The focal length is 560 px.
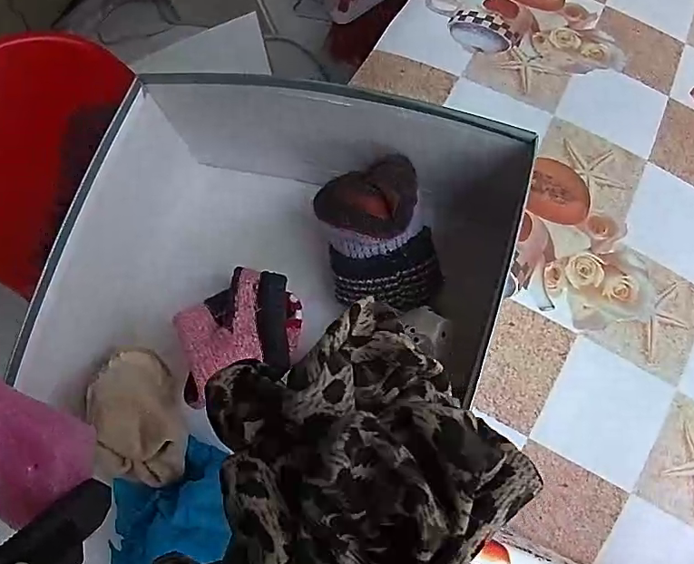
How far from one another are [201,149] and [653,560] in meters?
0.355

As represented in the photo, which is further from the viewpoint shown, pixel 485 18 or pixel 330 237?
pixel 485 18

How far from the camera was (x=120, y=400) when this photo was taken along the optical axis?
0.804 ft

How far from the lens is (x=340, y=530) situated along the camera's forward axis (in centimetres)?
8.1

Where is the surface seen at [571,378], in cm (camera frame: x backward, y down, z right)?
(-28.0, 4.9, 12.1)

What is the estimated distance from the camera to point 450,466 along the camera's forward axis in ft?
0.279

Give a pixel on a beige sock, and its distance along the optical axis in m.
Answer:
(137, 413), 0.245 m

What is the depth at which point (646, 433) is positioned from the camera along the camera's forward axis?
0.862ft

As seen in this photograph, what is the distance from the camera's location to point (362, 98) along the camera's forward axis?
0.804ft

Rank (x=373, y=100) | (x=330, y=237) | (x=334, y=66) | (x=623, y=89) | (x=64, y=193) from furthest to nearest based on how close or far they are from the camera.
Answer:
(x=334, y=66)
(x=64, y=193)
(x=623, y=89)
(x=330, y=237)
(x=373, y=100)

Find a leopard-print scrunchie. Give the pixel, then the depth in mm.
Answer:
(363, 472), 86 mm

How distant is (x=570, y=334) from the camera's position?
11.34 inches

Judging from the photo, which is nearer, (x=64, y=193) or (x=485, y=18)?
(x=485, y=18)

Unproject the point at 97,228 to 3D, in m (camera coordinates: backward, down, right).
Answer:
(-0.268, -0.031, -0.128)

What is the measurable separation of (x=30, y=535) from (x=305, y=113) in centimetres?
21.9

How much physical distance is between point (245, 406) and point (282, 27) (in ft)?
3.850

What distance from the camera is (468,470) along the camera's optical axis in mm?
85

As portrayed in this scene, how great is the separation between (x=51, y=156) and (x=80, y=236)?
0.467m

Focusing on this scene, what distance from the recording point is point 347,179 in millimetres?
266
